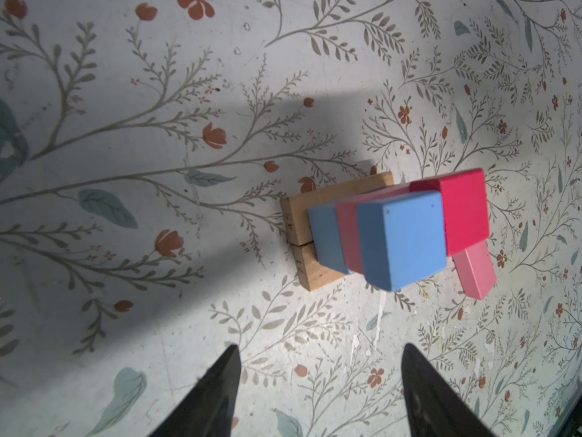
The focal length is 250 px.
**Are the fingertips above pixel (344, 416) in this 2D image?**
yep

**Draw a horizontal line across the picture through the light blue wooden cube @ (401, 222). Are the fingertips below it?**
yep

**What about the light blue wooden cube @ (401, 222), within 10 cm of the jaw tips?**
yep

